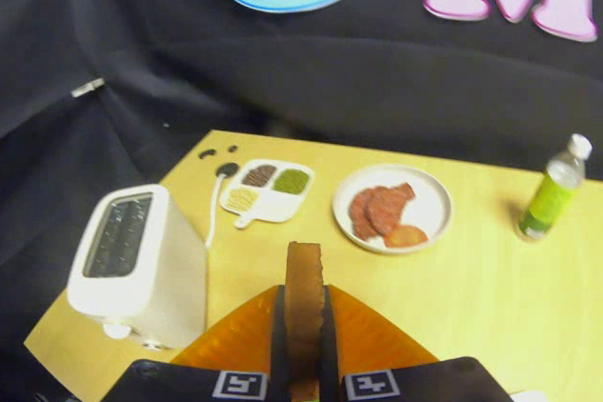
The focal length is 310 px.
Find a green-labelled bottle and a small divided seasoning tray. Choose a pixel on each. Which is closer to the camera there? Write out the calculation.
Green-labelled bottle: at (563, 171), depth ≈ 33.3 cm
Small divided seasoning tray: at (267, 188), depth ≈ 60.0 cm
Depths: 33.3 < 60.0
Answer: green-labelled bottle
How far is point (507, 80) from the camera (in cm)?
49.0
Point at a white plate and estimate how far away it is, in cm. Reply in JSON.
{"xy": [428, 210], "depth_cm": 51.4}
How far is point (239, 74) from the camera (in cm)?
70.3
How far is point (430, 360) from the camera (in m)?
0.077
